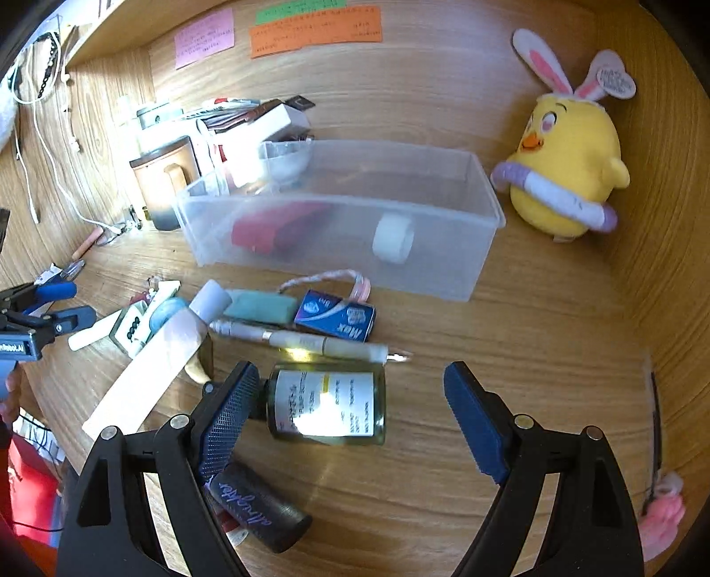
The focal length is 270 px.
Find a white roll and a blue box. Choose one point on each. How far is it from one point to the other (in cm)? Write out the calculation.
White roll: pixel (393, 237), depth: about 17.1 cm
Blue box: pixel (337, 315), depth: about 17.9 cm
Offset across the image: about 6.2 cm
Depth offset = 17.9 - 17.1 = 0.8 cm
Distance = sqrt(offset across the image^2 + depth offset^2) = sqrt(6.2^2 + 0.8^2) = 6.3 cm
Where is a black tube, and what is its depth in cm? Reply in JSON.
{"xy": [262, 506], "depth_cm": 8.3}
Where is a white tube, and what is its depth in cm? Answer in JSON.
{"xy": [150, 377], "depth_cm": 12.7}
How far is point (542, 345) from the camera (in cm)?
15.9
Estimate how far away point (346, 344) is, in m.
0.16
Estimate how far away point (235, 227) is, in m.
0.20
